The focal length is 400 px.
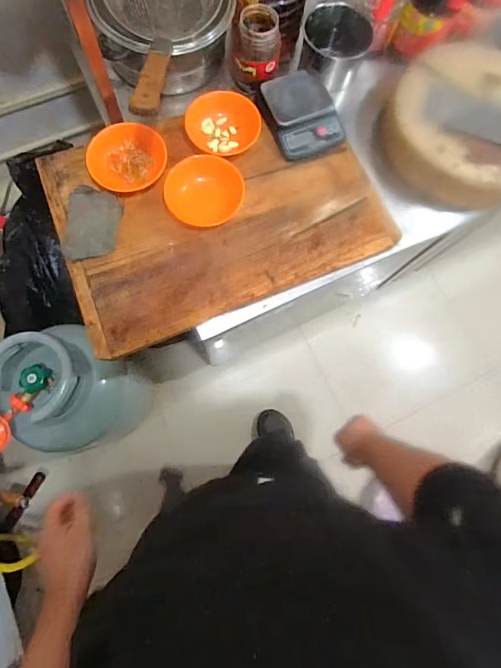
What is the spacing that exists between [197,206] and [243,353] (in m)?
0.970

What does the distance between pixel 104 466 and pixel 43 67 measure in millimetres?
1299

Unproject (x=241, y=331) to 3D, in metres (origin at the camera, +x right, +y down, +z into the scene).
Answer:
(-0.039, -0.017, 1.658)

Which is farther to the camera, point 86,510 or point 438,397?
point 438,397

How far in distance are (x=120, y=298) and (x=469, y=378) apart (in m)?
1.670

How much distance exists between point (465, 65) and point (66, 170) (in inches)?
34.79

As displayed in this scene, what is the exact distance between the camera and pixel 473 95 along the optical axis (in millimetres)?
840

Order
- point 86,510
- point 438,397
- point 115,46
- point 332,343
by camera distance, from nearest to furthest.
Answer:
point 86,510, point 115,46, point 332,343, point 438,397

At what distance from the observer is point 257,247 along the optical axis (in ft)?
2.603

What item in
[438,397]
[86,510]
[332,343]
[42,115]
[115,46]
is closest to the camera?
[86,510]

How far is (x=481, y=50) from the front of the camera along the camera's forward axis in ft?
2.619

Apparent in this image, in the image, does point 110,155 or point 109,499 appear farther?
point 109,499

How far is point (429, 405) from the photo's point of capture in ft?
6.285

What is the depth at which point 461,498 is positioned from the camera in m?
0.461

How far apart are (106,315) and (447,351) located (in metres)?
1.631

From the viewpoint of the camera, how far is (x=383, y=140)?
0.955 m

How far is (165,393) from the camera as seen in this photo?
160.3 cm

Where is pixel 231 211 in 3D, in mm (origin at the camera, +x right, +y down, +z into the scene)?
(-38, -248, 784)

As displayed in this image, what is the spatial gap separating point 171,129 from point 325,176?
0.347 m

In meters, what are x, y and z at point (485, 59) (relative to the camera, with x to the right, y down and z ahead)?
(0.498, -0.580, 0.797)

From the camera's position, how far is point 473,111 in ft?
2.812

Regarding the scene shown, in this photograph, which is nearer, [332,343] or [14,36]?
[14,36]

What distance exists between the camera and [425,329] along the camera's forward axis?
1.850m
